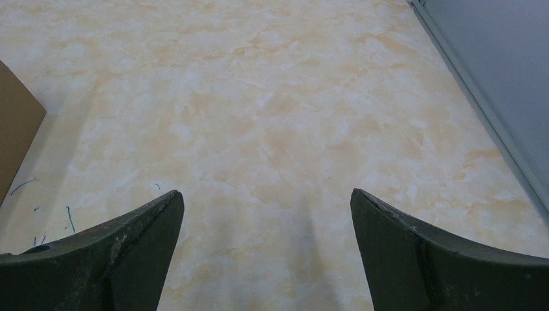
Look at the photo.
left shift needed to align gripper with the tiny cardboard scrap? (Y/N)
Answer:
Y
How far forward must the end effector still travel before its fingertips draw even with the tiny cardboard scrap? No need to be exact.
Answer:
10 centimetres
